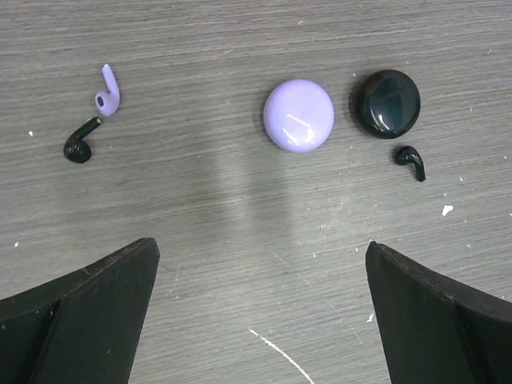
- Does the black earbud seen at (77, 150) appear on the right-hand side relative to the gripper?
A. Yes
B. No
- B
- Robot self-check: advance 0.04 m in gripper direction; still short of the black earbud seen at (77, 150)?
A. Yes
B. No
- A
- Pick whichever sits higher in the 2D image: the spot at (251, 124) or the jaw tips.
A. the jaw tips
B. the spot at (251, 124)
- B
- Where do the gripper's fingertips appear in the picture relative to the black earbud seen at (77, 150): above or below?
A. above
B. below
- B
